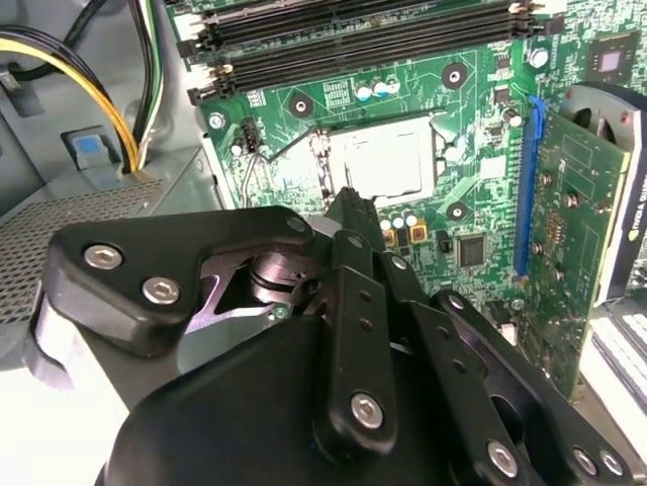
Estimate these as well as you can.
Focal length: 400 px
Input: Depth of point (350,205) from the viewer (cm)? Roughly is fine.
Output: I'd say 15 centimetres.
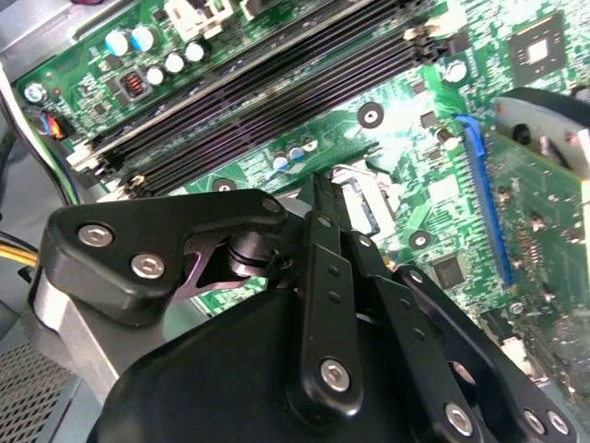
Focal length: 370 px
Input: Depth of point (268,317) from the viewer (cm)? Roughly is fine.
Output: I'd say 8 centimetres.
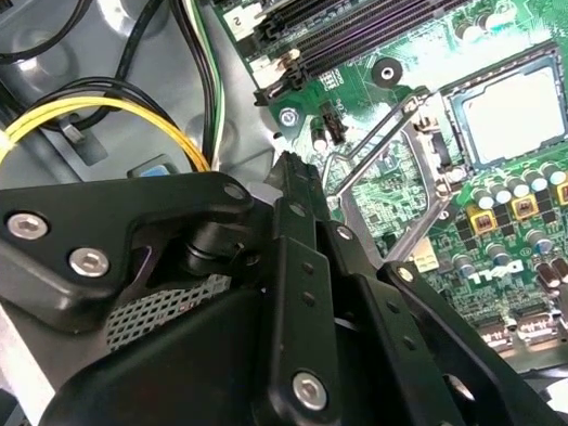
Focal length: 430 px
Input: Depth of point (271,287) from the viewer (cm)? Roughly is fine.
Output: I'd say 9 centimetres.
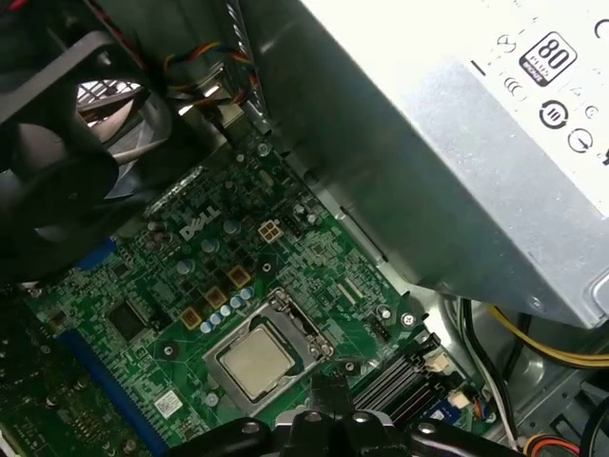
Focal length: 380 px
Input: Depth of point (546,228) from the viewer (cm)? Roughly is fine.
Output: I'd say 8 centimetres.
